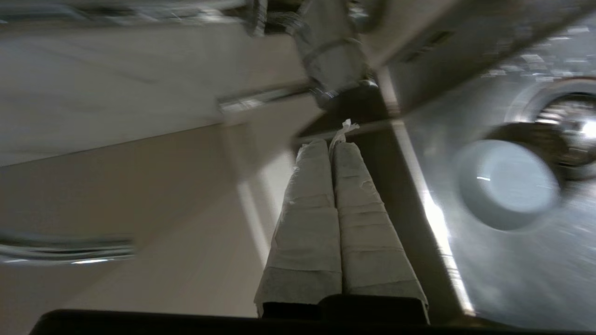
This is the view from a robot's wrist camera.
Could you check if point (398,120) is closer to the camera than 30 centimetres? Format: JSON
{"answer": false}
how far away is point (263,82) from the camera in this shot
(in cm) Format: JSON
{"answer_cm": 49}
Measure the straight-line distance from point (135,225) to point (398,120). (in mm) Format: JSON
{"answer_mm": 500}
